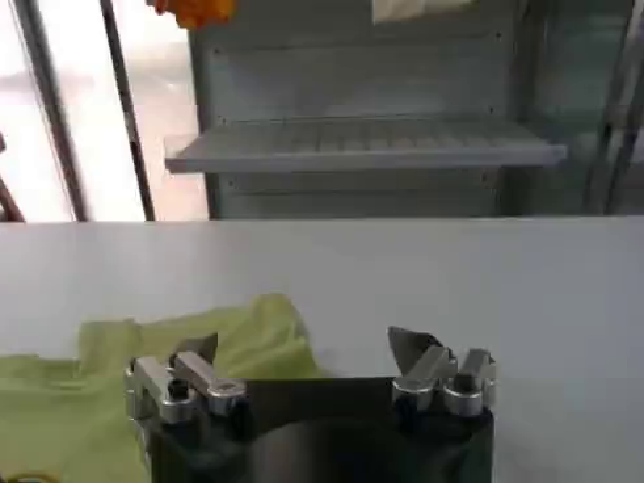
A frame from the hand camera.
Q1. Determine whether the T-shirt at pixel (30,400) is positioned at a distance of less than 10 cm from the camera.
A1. no

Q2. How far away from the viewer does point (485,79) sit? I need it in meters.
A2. Looks like 1.25 m.

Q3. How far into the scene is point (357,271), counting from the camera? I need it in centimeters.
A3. Looks like 38 cm.

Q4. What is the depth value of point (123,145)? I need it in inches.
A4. That's 65 in.

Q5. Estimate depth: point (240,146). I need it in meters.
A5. About 1.09 m from the camera.

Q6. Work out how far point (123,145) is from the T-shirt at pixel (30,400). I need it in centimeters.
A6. Just about 161 cm.

